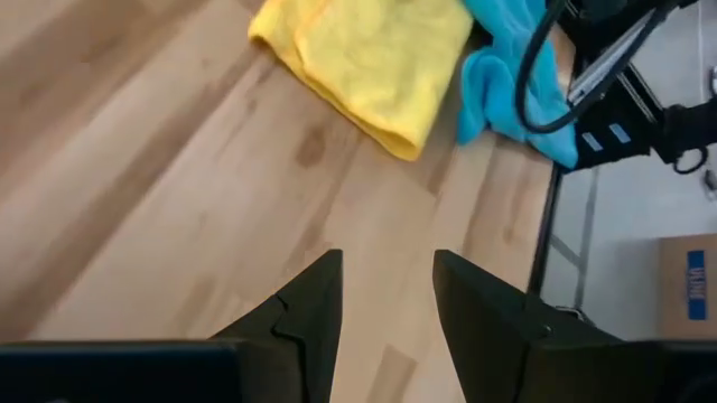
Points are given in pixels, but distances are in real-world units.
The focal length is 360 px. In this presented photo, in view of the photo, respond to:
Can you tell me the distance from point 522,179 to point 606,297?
2053mm

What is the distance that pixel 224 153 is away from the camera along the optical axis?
0.222 metres

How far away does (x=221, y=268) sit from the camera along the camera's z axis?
20.8cm

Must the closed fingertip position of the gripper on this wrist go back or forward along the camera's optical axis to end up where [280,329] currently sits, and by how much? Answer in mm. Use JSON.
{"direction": "back", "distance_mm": 50}

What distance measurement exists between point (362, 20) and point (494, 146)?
179 mm

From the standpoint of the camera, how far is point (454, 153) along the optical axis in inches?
13.10

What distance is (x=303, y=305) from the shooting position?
0.227 feet

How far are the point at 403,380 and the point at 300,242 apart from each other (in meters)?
0.124

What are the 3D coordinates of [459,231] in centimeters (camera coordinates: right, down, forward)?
(8.6, 2.3, 31.7)

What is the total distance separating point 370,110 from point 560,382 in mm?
242

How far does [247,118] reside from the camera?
9.22 inches

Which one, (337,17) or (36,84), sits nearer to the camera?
(36,84)

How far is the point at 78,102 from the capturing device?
187 mm

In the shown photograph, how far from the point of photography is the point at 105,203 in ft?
0.606

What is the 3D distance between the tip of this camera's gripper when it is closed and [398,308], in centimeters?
16.9

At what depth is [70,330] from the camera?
0.167m

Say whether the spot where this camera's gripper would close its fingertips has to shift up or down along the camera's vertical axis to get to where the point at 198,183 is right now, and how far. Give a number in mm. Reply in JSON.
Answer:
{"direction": "up", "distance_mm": 32}

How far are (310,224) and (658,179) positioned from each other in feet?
10.893

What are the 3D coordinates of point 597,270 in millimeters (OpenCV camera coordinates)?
(1304, 362, 1983)

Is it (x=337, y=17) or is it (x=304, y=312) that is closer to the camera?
(x=304, y=312)

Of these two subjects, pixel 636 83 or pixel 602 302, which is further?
pixel 602 302

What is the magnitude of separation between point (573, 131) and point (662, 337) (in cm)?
246.4

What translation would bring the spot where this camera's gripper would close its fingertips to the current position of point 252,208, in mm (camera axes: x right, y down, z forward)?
(-77, -17, 115)

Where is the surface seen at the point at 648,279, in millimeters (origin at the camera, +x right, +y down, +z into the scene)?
(1817, 473, 2273)

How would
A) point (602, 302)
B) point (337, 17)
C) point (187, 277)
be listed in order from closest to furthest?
point (187, 277)
point (337, 17)
point (602, 302)

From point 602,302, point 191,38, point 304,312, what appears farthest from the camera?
point 602,302

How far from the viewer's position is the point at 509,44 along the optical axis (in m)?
0.360
